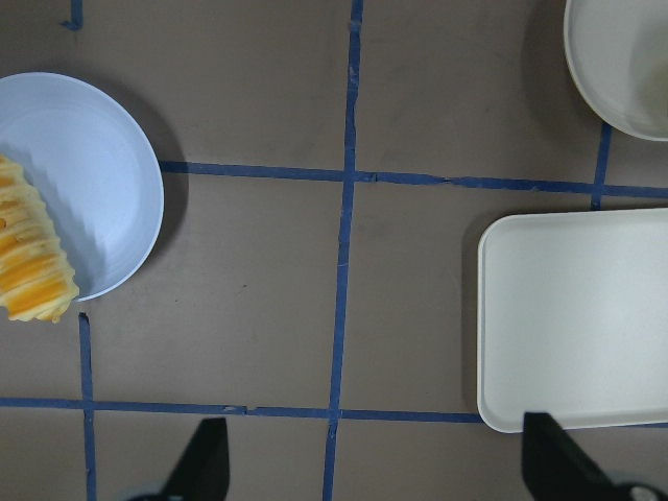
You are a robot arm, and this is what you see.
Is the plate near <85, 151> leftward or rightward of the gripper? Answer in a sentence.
The side of the gripper that the plate near <85, 151> is on is the left.
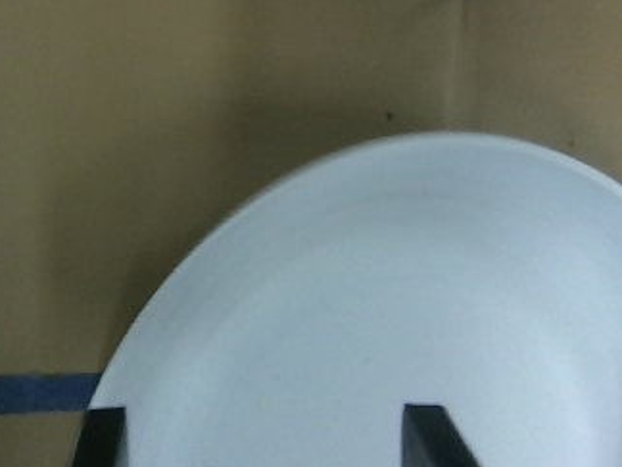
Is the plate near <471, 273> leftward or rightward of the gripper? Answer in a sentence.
The side of the gripper that the plate near <471, 273> is on is the right.
